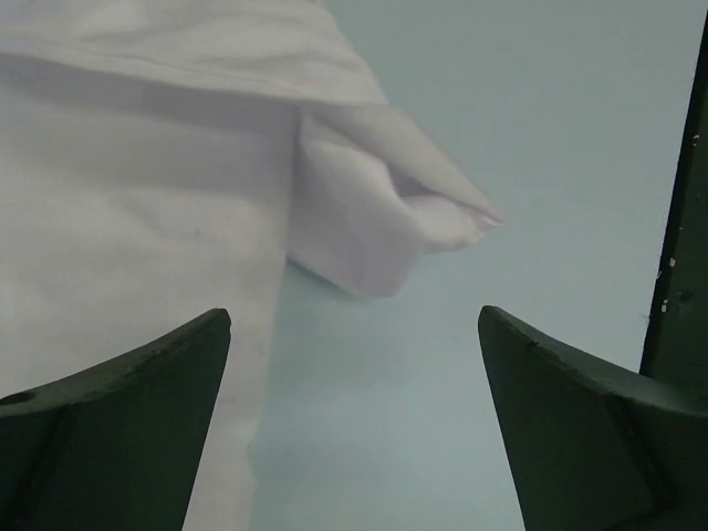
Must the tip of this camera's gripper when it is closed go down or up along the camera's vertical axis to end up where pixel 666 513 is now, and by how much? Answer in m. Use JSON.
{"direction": "down", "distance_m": 0.019}

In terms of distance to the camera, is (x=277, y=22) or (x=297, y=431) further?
(x=297, y=431)

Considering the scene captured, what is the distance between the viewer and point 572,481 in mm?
86

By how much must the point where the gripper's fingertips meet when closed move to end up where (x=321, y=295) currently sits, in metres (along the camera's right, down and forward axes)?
(-0.019, -0.002, 0.097)

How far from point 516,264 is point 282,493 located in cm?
19.6

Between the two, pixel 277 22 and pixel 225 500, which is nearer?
pixel 277 22

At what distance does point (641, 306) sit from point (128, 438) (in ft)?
0.970

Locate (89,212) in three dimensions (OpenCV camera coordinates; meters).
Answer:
(-0.141, -0.029, 0.225)

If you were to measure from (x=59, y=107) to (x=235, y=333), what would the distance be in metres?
0.146

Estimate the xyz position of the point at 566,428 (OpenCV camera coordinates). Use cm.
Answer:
(4.3, 3.3, 8.9)

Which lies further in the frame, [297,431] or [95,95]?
[297,431]

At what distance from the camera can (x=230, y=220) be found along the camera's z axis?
0.771ft

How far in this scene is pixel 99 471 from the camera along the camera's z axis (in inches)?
2.96

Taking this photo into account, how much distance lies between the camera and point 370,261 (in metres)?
0.248

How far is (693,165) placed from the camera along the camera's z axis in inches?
10.44

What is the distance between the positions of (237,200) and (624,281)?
0.789 feet

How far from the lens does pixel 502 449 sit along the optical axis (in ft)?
0.898

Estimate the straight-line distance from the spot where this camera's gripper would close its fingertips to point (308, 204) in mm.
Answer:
108

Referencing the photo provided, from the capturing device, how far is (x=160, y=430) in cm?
9.8

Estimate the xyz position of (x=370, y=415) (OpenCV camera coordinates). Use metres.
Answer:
(0.007, 0.088, 0.259)

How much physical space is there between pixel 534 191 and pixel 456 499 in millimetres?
198

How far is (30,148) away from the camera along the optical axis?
0.713ft

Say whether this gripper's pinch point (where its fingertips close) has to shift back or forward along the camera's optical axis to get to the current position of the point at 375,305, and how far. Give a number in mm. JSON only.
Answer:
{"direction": "forward", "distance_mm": 102}

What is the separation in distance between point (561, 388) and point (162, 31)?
24.0cm

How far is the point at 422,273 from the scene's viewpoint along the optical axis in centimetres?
25.2
